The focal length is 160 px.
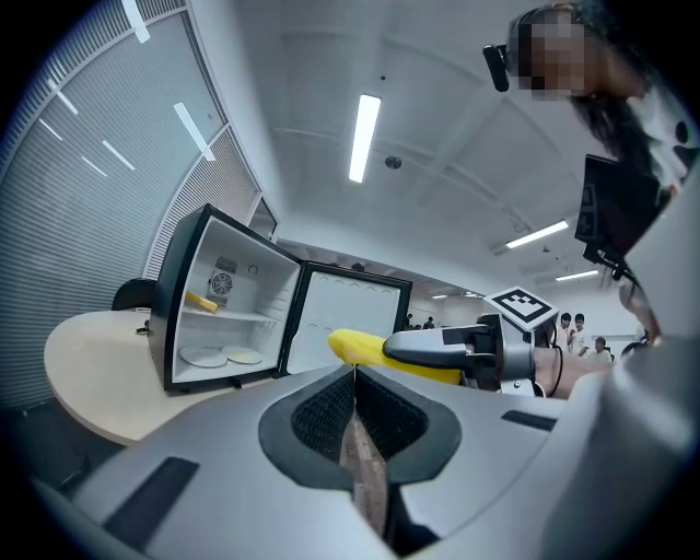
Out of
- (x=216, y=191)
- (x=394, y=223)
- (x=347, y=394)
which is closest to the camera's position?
(x=347, y=394)

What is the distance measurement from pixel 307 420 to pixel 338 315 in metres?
0.527

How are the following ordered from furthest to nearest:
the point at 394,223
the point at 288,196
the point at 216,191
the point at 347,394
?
the point at 394,223 > the point at 288,196 > the point at 216,191 > the point at 347,394

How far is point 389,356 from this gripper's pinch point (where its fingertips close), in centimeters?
4.4

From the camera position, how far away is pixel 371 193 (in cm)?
329.2

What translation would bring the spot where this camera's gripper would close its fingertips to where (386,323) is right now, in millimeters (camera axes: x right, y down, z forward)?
(115, 98, 453)

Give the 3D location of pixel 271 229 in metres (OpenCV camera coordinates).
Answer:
(-1.540, -0.991, 2.940)

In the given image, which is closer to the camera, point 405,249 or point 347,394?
point 347,394

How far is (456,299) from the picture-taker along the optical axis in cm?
454.4

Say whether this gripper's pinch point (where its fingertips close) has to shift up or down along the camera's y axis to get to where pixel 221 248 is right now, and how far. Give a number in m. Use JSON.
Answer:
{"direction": "up", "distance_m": 0.169}

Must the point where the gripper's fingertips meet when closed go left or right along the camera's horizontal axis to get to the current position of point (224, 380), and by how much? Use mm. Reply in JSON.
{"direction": "left", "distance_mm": 381}

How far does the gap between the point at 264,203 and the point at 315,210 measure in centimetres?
108.8

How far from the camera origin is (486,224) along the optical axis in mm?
3113

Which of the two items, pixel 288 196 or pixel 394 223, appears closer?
pixel 288 196

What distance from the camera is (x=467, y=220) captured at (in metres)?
3.219

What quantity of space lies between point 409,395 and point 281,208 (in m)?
3.403

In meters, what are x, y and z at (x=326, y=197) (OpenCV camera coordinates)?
(-0.519, -1.725, 3.200)

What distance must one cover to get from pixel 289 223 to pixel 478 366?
3490 millimetres

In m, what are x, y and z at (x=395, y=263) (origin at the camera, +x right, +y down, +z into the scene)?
(0.876, -0.344, 3.221)

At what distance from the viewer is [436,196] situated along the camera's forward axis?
2.921 meters

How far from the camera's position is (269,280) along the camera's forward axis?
2.202 ft

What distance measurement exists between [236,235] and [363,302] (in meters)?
0.459

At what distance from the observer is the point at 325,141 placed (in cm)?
224.2

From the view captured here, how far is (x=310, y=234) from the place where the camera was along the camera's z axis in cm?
311.4

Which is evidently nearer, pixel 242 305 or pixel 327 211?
pixel 242 305

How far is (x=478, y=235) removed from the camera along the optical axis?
3491mm

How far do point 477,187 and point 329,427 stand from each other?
153.78 inches
